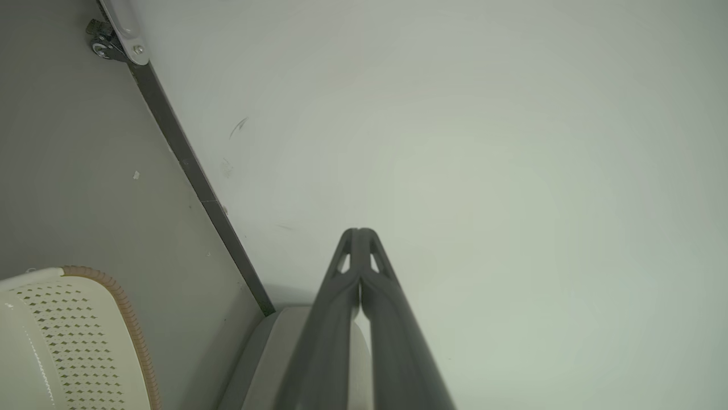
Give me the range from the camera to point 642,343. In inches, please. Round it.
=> about 31 inches
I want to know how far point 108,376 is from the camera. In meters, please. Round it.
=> about 0.33 meters
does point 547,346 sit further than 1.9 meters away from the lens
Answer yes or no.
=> no
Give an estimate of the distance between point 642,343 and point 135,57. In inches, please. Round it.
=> about 58 inches
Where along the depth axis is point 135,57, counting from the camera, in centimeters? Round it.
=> about 46 centimeters
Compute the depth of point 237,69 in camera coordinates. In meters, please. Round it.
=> about 0.50 meters
